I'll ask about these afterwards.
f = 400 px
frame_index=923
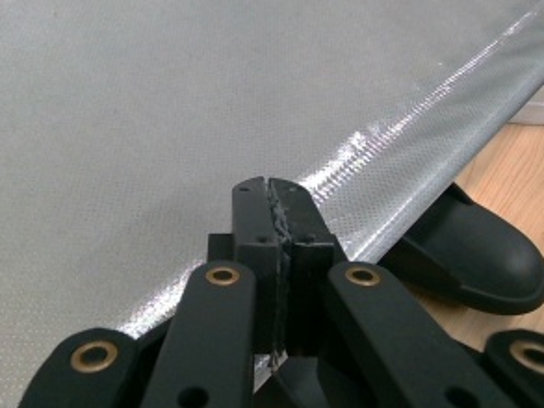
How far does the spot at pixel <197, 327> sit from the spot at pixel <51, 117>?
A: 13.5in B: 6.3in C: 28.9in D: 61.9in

B

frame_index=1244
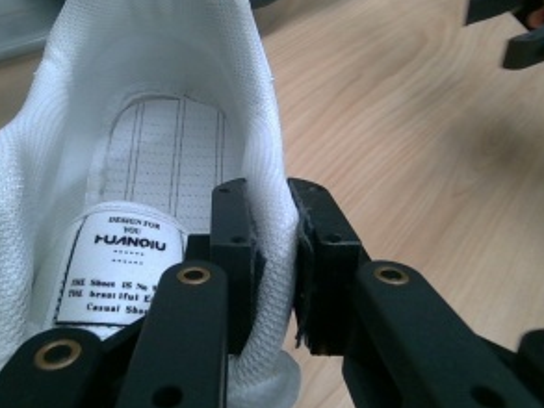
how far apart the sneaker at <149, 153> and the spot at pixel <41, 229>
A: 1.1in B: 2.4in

B

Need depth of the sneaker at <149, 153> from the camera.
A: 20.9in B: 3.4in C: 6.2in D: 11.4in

C

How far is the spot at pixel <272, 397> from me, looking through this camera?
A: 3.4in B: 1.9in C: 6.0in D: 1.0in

A

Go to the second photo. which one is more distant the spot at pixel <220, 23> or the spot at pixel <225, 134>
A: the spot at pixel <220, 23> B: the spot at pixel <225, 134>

B

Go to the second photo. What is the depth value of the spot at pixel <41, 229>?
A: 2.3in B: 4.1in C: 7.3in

B

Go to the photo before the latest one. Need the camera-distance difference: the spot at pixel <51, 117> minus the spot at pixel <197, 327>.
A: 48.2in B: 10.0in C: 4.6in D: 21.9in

C

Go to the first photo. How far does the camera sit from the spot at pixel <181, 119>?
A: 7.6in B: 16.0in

A

